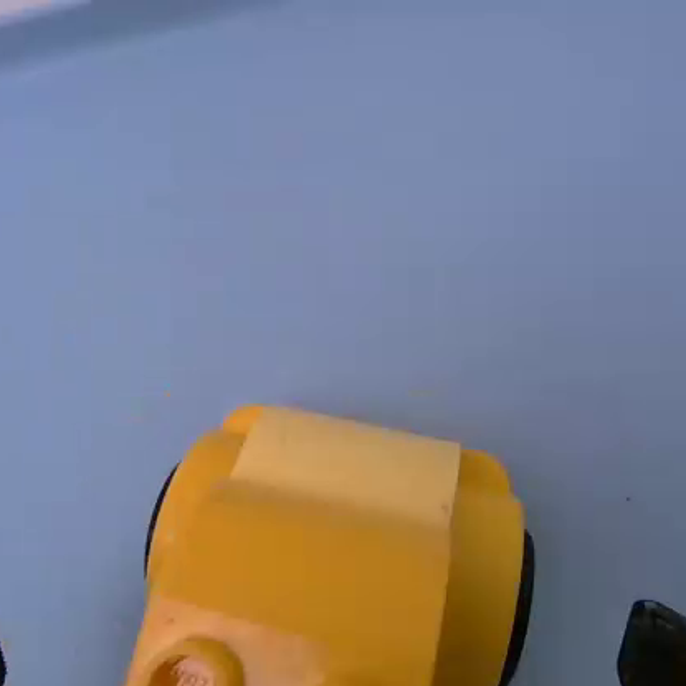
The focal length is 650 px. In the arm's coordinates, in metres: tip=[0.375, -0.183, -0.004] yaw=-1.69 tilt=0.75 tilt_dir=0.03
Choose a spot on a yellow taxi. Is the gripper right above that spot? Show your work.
Yellow taxi: pixel (319, 564)
Where the gripper would land: (309, 641)
Error right in the image ≈ 0.004 m
Error up in the image ≈ 0.011 m
Image right, in the arm's axes = (cos(yaw), sin(yaw)) = (cos(-1.69), sin(-1.69)) = (-0.119, -0.993)
Image up, in the arm's axes = (-sin(yaw), cos(yaw)) = (0.993, -0.119)
Move = error right * image right + error up * image up = 0.004 * (-0.119, -0.993) + 0.011 * (0.993, -0.119) = (0.010, -0.005) m
Target = tip + move = (0.375, -0.183) + (0.010, -0.005) = (0.385, -0.188) m
Length of the move = sqrt(0.010^2 + (-0.005)^2) = 0.011 m
Lined up (within 0.02 m)? 0.011 < 0.02, so yes
